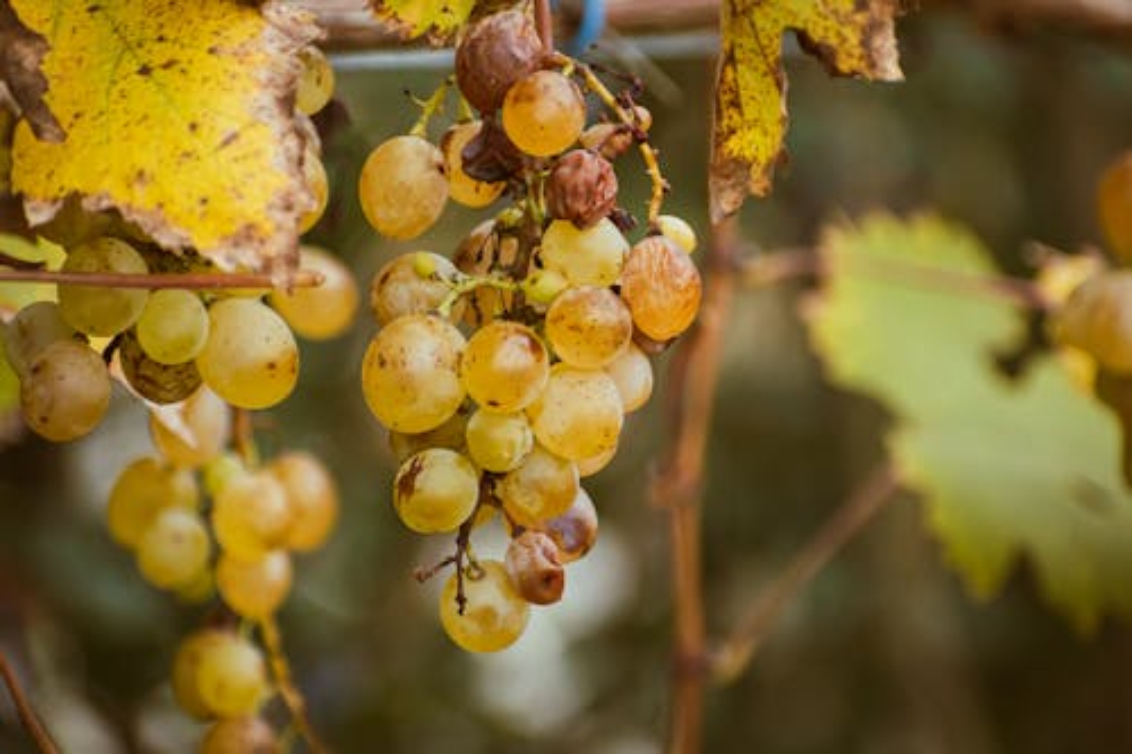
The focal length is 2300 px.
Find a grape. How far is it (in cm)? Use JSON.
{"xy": [413, 372], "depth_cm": 31.3}
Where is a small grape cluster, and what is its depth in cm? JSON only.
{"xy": [517, 318], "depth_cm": 32.1}
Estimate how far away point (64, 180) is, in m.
0.307
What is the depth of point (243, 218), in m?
0.297
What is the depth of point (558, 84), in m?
0.306
